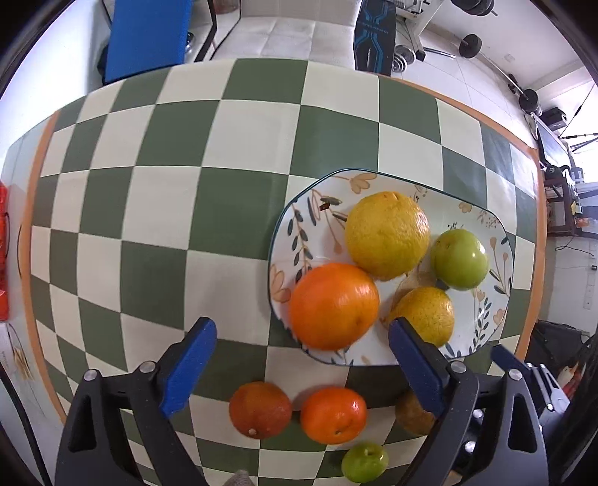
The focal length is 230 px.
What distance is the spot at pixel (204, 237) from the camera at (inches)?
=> The depth is 7.2 inches.
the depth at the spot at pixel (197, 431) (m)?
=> 0.187 metres from the camera.
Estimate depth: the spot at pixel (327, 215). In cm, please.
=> 18.0 centimetres.
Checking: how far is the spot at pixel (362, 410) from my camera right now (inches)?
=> 6.4 inches from the camera.
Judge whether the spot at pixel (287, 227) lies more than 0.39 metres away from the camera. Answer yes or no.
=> No.
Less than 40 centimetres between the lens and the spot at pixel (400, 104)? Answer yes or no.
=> Yes.
